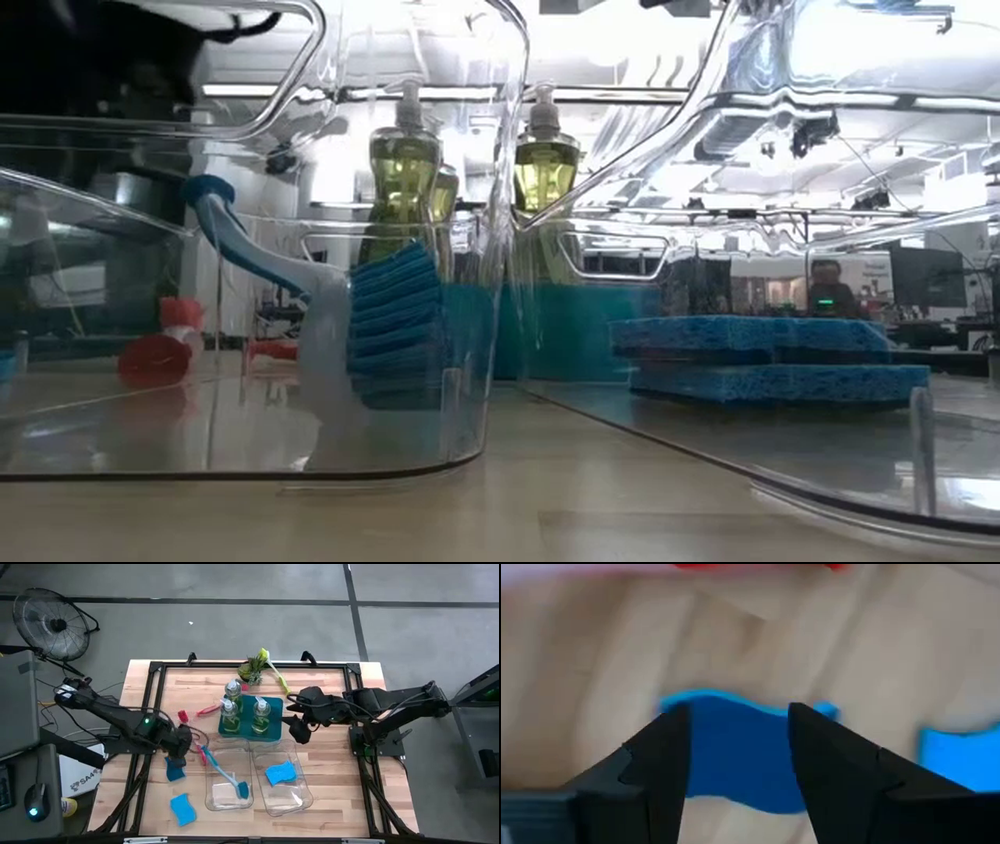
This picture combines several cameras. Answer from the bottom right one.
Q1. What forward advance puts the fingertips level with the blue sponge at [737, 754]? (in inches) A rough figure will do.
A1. 3 inches

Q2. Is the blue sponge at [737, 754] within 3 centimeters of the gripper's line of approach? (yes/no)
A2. No

